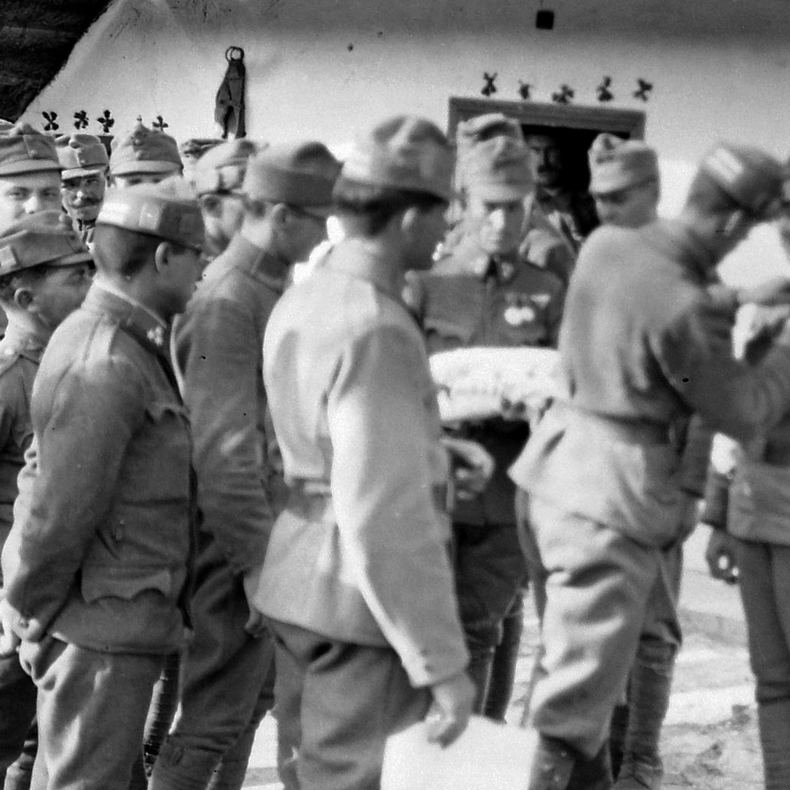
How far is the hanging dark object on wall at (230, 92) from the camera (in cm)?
677.3
